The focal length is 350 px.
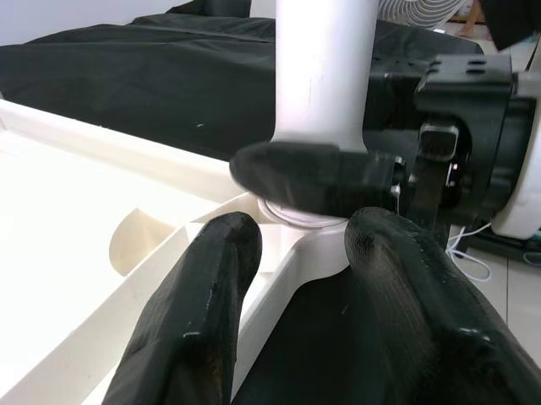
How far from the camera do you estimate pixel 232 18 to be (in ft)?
2.609

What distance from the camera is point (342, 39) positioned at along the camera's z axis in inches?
5.15

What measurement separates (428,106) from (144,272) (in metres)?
0.124

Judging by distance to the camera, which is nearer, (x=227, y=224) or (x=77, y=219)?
(x=227, y=224)

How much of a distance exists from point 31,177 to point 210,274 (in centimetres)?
22.7

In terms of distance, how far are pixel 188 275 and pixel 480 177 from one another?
10.2 cm

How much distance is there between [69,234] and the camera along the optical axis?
7.50 inches

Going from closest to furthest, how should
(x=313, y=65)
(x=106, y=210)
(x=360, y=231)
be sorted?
(x=360, y=231)
(x=313, y=65)
(x=106, y=210)

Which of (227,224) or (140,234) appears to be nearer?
(227,224)

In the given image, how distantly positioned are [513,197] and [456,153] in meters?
0.022

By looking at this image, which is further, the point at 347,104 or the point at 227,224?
the point at 347,104

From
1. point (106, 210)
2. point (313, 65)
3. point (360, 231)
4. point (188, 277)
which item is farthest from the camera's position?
point (106, 210)

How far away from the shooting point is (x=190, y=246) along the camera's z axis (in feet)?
0.260

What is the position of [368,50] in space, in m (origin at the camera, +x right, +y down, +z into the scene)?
(0.038, -0.060, 0.137)

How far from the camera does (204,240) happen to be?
0.256ft

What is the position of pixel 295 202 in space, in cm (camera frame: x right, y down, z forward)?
(0.8, 0.1, 13.4)

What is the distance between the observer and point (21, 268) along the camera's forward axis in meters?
0.176

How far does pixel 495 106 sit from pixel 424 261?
0.072 meters

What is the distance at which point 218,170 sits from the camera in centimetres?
18.1

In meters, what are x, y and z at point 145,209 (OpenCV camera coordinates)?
(-0.072, 0.006, 0.193)

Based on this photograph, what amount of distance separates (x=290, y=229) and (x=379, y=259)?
73 millimetres

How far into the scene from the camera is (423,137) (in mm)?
118

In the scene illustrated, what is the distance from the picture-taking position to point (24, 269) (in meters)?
0.175
